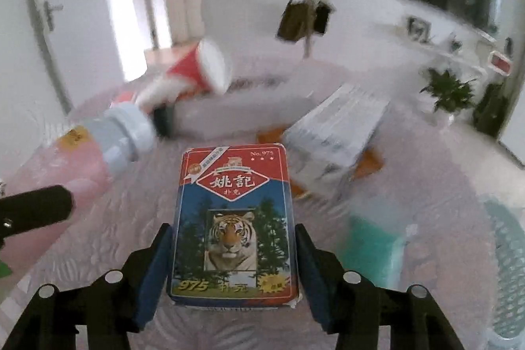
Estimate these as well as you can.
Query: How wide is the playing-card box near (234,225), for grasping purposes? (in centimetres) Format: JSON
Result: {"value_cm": 5.6}
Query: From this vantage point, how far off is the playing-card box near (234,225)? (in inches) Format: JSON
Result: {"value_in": 4.3}
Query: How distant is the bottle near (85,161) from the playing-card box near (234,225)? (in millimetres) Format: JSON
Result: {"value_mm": 93}
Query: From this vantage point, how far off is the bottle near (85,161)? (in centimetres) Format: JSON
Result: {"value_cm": 12.3}
